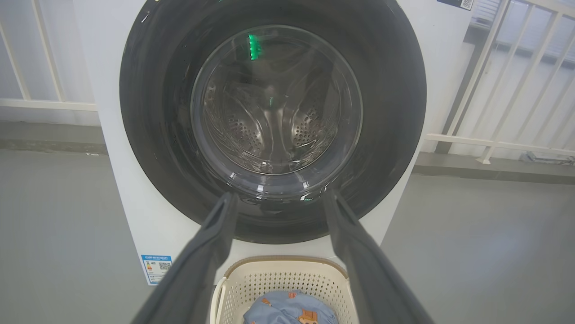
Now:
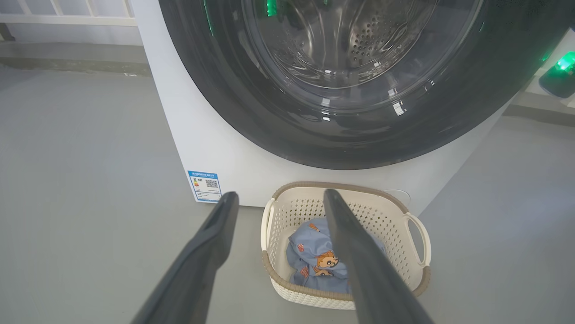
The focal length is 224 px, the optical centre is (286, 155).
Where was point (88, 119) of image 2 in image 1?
[40, 201]
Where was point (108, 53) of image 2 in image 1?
[71, 134]
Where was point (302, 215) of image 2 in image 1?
[257, 289]
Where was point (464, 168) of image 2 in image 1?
[405, 227]
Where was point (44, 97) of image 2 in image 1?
out of view
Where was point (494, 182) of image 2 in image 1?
[431, 237]
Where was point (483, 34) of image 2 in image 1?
[368, 138]
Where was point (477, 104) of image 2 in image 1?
[376, 185]
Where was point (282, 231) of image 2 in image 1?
[237, 309]
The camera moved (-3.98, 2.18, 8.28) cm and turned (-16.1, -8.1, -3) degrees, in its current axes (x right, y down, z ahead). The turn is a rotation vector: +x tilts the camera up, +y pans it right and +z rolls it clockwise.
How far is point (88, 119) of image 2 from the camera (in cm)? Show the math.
In image 1: (40, 201)
Lens distortion: too large to triangulate
Depth ~ 80.5 cm
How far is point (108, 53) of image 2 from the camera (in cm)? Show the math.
In image 1: (71, 134)
Lens distortion: too large to triangulate
Depth ~ 100.2 cm
